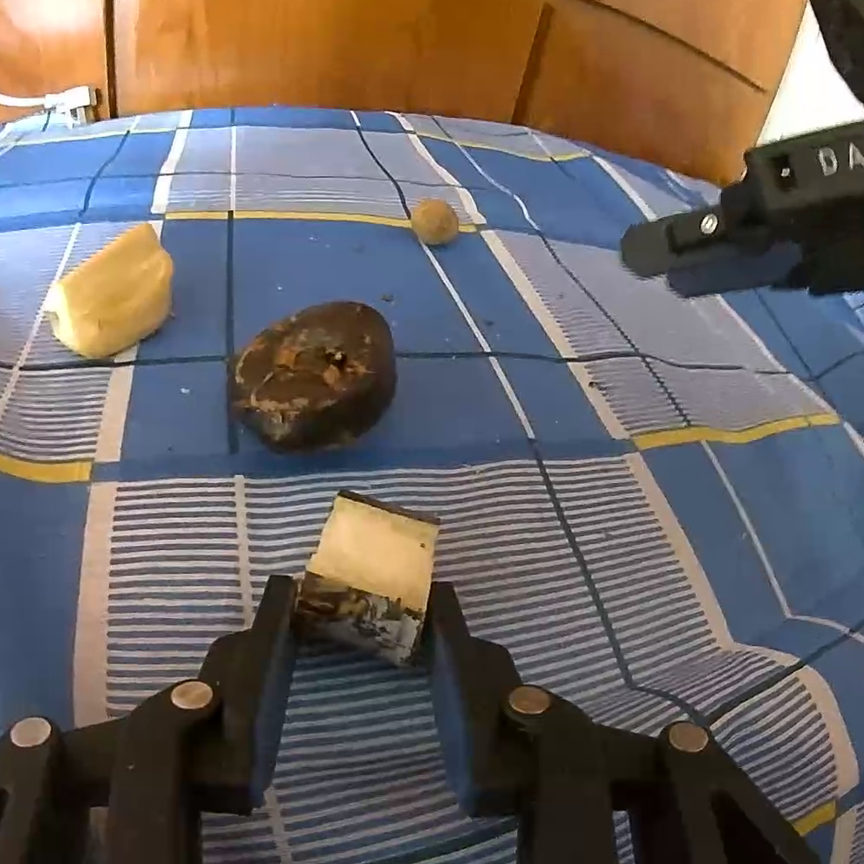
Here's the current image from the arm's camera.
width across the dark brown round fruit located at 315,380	4.6cm
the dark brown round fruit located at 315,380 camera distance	13.9cm
